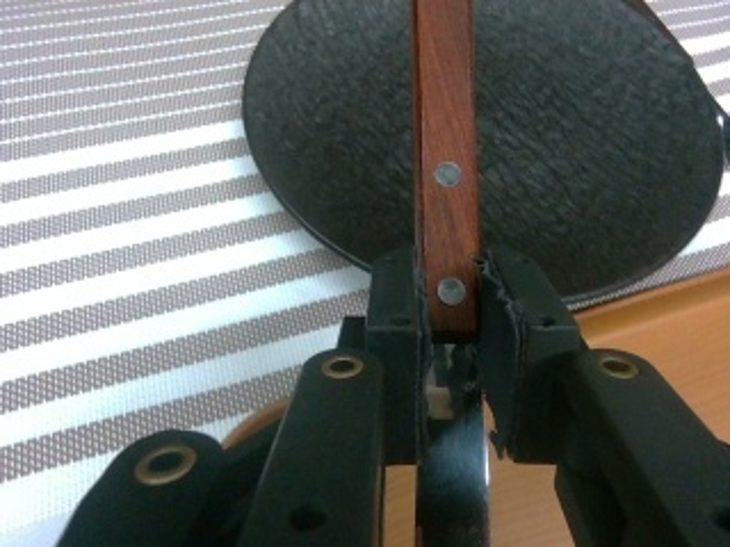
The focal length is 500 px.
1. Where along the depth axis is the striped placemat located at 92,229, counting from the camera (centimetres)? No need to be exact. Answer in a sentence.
The distance between the lens and the striped placemat located at 92,229 is 21 centimetres.
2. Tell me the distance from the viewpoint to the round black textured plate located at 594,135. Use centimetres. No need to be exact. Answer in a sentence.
The range from the camera to the round black textured plate located at 594,135 is 22 centimetres.
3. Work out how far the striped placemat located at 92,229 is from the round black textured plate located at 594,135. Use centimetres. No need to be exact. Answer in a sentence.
A string stretched from the striped placemat located at 92,229 to the round black textured plate located at 594,135 would measure 22 centimetres.
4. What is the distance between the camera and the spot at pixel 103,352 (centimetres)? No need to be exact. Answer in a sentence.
The distance between the lens and the spot at pixel 103,352 is 18 centimetres.
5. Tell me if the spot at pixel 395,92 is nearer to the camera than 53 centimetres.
Yes
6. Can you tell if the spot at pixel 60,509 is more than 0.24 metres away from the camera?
No
